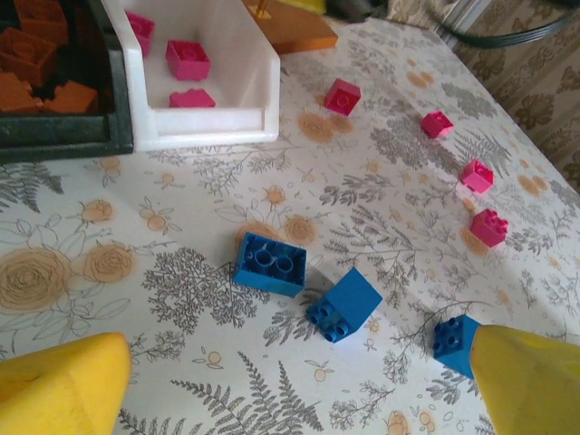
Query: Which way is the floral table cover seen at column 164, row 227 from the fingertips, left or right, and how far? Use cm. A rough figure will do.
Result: 9 centimeters to the left or so.
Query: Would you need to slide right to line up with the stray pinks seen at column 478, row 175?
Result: yes
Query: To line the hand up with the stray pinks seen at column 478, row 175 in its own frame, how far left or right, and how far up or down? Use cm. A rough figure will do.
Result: Move the gripper 23 centimeters to the right and 7 centimeters down.
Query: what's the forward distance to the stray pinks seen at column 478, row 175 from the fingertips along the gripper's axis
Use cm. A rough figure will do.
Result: 35 centimeters along the approach axis.
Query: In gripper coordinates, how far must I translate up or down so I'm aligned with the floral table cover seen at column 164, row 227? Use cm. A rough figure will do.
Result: You'd move 4 centimeters down.
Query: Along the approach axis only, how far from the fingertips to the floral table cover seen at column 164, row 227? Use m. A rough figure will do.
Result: 0.15 meters.
